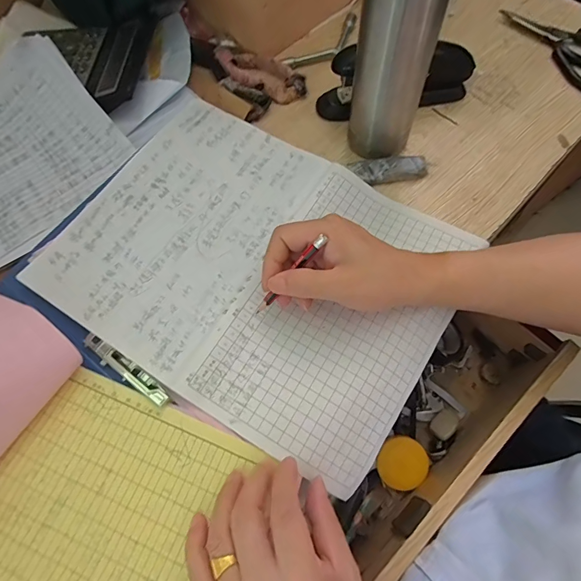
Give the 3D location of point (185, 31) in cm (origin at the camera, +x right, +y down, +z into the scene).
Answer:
(-12.9, -31.7, 47.4)

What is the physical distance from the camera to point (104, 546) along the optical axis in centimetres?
26.9

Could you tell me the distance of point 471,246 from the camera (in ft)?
1.19

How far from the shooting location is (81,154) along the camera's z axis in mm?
405

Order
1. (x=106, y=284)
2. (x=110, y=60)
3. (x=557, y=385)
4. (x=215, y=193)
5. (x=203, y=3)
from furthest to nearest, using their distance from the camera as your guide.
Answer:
(x=557, y=385), (x=203, y=3), (x=110, y=60), (x=215, y=193), (x=106, y=284)

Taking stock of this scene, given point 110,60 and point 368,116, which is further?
point 110,60

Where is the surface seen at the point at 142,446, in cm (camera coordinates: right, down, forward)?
(-11.4, 12.0, 29.6)

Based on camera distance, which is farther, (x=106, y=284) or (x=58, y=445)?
(x=106, y=284)

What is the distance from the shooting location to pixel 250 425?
0.30m

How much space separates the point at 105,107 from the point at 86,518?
37.7 centimetres

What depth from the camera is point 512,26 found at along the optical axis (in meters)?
0.48

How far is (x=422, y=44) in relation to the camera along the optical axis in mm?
315

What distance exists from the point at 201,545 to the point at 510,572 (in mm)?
201

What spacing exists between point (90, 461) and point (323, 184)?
308 millimetres

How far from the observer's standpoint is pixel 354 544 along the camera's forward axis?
0.40 metres

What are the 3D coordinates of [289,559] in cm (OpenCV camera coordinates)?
(0.0, 15.3, 22.0)

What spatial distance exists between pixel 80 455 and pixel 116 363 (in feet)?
0.23

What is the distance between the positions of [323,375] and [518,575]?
0.577ft

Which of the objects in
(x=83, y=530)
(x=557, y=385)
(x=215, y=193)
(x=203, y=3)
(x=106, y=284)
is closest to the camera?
(x=83, y=530)

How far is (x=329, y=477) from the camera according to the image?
0.30m

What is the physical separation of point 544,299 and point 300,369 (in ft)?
0.67

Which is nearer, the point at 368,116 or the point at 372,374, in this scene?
the point at 372,374

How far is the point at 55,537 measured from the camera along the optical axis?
27.0cm
